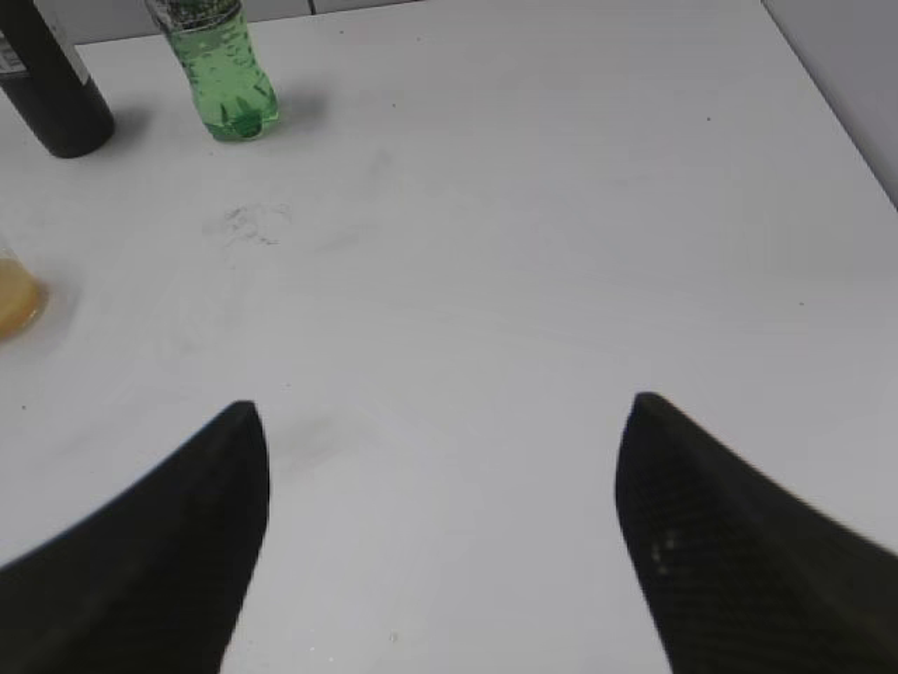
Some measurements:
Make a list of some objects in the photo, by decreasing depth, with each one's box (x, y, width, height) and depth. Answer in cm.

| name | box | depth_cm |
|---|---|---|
| green plastic bottle | [146, 0, 132, 140] | 51.8 |
| black bottle | [0, 0, 114, 157] | 49.8 |

